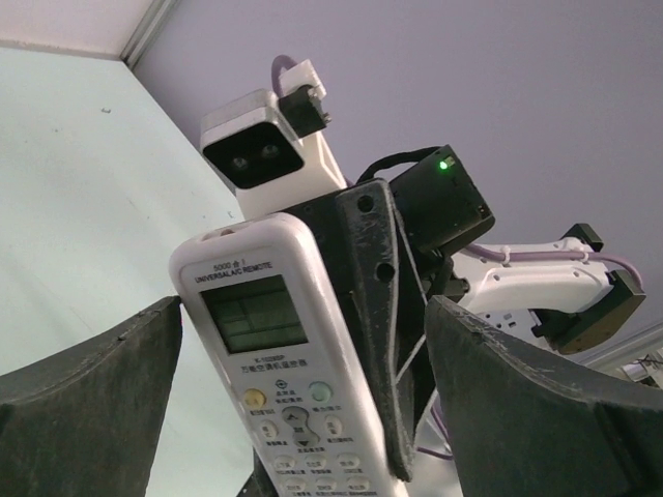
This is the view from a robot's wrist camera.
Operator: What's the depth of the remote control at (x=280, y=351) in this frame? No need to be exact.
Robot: Around 14cm.
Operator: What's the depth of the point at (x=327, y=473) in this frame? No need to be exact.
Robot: Around 16cm.
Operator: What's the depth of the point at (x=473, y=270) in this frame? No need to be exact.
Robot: Around 38cm.
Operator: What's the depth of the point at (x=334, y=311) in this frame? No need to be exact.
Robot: Around 14cm.
